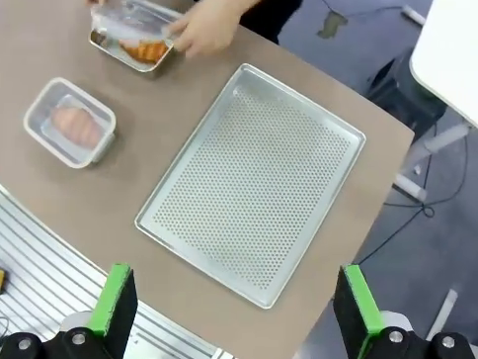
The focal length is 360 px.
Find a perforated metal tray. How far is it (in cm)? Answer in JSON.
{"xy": [240, 203], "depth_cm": 68.7}
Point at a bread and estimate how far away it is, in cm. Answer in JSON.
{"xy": [73, 122], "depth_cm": 66.3}
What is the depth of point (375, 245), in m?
1.551
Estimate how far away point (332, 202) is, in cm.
68.6
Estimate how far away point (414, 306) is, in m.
1.502
